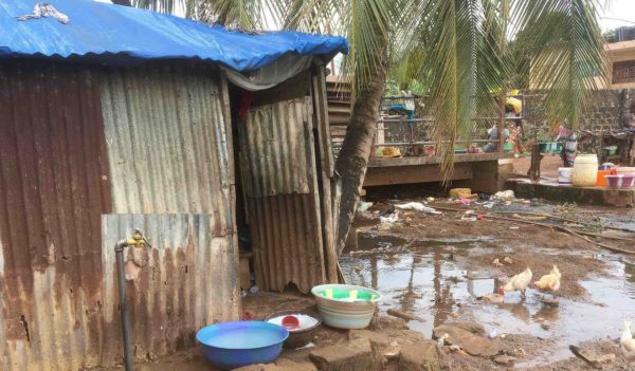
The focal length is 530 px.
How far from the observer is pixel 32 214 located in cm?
362

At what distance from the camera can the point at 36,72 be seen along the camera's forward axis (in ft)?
11.9

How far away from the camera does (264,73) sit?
4.61m

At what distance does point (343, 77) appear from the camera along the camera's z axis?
6.02 meters

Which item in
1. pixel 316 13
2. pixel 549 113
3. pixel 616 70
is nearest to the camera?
pixel 316 13

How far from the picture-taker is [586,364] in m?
4.68

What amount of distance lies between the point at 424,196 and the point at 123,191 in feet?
39.5

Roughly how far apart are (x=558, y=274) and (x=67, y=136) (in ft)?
18.0

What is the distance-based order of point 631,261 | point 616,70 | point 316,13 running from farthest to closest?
point 616,70
point 631,261
point 316,13

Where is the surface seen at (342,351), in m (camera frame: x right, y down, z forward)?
(0.19, 1.27, 4.04)

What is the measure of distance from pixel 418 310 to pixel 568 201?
8713mm

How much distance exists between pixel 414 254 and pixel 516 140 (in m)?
14.5

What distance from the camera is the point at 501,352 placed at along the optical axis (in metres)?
4.88

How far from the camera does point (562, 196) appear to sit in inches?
523

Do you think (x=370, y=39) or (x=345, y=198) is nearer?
(x=370, y=39)

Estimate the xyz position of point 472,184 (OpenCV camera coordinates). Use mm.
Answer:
(4486, -31, 15258)

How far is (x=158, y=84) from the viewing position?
4102mm

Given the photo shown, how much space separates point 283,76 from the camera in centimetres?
471

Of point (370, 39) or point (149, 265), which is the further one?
point (370, 39)

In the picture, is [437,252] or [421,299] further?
[437,252]

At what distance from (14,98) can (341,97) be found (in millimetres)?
6011

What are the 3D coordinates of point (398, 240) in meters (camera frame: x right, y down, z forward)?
(1.49, 1.02, 9.73)

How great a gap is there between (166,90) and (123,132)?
482 millimetres
